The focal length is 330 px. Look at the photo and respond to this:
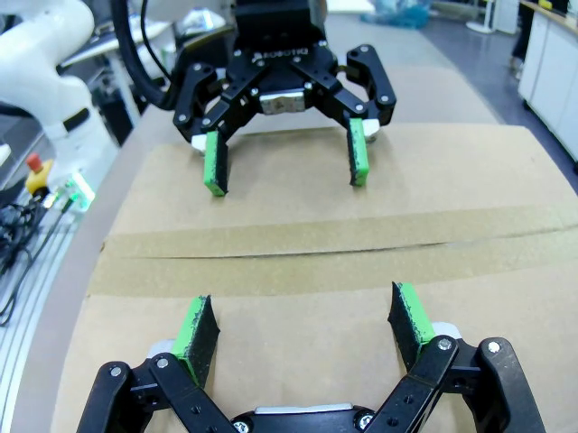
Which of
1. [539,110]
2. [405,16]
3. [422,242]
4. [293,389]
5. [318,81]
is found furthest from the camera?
[405,16]

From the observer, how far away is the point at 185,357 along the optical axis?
99 mm

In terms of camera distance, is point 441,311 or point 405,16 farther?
point 405,16

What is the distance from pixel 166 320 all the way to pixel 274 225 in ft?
0.27

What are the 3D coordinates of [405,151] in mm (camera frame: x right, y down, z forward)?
(86, -53, 228)

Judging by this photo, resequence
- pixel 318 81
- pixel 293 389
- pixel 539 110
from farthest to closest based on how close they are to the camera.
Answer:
1. pixel 539 110
2. pixel 318 81
3. pixel 293 389

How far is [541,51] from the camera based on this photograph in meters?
1.49

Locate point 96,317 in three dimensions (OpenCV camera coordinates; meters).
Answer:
(-0.108, 0.052, 0.156)

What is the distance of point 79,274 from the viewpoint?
0.31 metres

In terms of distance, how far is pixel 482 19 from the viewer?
351.3cm

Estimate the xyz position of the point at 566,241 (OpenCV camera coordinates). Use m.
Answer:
(0.182, 0.012, 0.160)

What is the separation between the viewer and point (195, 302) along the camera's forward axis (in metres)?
0.12

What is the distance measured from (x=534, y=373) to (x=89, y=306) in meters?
0.23

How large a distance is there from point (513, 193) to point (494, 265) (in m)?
0.07

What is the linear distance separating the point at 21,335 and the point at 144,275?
46.3cm

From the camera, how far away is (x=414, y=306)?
11.2cm

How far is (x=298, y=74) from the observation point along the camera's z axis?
8.29 inches

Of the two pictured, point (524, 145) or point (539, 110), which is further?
point (539, 110)

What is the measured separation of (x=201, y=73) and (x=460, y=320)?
0.738 feet

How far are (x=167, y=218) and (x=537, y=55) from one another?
2483mm

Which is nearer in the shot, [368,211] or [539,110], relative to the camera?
[368,211]

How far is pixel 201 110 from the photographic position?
0.739ft

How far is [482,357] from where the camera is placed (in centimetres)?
8.2
